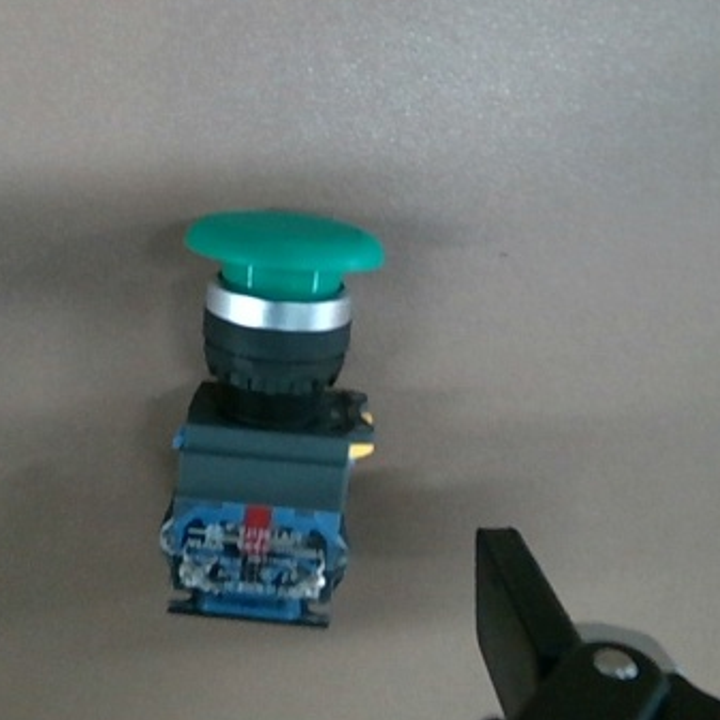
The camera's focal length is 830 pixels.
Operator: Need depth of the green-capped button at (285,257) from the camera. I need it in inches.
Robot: Estimated at 6.3 in.
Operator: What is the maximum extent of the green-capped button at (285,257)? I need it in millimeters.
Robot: around 36 mm
